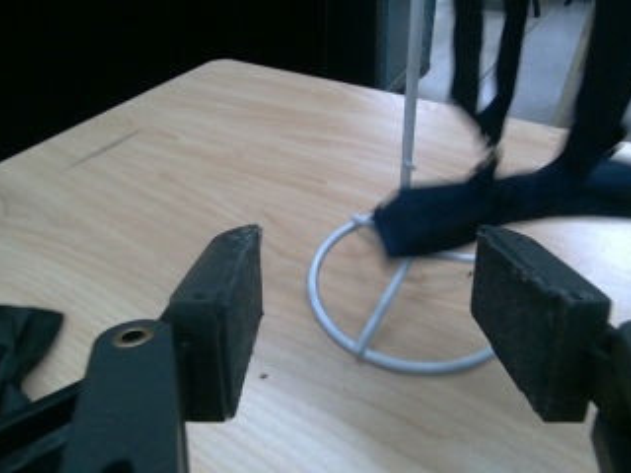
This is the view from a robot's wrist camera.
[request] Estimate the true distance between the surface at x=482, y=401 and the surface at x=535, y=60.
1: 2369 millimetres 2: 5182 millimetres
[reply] 1: 2369 millimetres
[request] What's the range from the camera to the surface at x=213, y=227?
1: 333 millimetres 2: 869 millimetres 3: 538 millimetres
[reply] 1: 333 millimetres
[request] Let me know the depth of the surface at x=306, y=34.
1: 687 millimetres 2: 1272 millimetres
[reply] 2: 1272 millimetres
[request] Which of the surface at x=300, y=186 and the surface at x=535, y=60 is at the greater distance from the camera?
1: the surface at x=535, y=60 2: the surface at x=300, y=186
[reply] 1: the surface at x=535, y=60
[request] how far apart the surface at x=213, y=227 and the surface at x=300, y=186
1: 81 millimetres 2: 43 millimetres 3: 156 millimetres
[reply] 1: 81 millimetres
